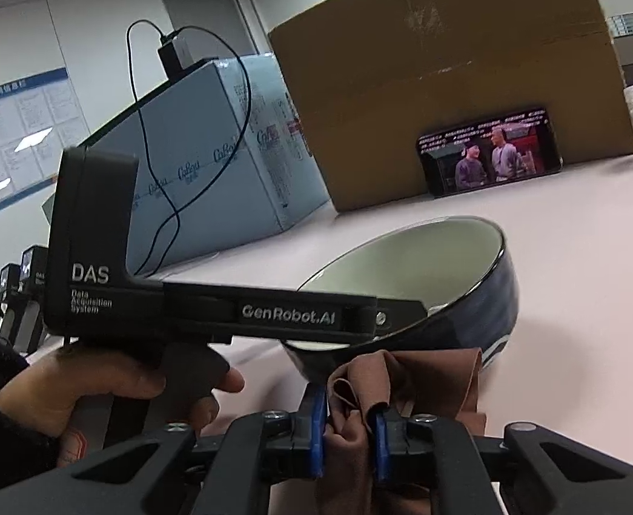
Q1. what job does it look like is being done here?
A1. wiping a bowl with a cloth

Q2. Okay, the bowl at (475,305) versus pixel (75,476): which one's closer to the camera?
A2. Looks like pixel (75,476).

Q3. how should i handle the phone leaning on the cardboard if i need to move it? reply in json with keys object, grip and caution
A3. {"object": "phone", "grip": "hold it gently by its edges", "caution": "don't press on the screen or let it slide down"}

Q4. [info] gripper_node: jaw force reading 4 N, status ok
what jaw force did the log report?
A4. 4 N

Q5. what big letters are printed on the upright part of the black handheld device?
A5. das, in white

